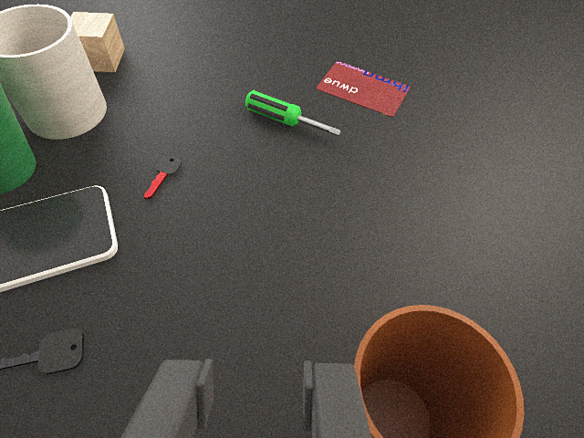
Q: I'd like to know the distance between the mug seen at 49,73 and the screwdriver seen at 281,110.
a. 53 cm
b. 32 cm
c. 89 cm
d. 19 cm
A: d
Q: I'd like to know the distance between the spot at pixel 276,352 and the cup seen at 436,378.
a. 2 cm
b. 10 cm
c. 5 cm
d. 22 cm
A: b
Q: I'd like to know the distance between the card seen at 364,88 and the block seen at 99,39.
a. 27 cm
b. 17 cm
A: a
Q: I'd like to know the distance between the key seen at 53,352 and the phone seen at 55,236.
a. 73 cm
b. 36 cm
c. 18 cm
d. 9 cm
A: d
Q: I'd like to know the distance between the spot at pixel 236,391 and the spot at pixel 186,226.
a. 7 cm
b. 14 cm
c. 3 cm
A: b
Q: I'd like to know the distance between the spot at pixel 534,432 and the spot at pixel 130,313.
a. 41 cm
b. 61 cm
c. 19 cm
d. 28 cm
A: d
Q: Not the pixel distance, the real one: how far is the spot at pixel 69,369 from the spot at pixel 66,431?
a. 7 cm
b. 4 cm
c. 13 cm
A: b
